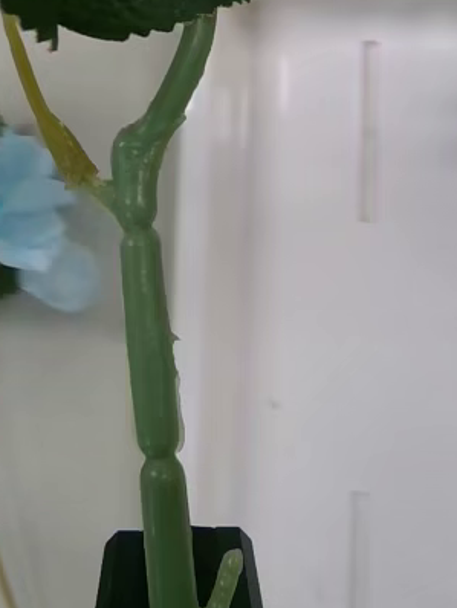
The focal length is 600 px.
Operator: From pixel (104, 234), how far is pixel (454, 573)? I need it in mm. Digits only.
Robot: 195
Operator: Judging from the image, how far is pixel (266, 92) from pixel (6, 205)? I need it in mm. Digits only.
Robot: 121
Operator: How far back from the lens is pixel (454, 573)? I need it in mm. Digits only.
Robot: 233
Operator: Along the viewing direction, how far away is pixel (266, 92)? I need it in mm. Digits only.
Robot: 253
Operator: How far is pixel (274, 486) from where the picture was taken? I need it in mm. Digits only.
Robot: 250
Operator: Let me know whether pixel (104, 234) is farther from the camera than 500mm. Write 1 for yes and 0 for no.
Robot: 0
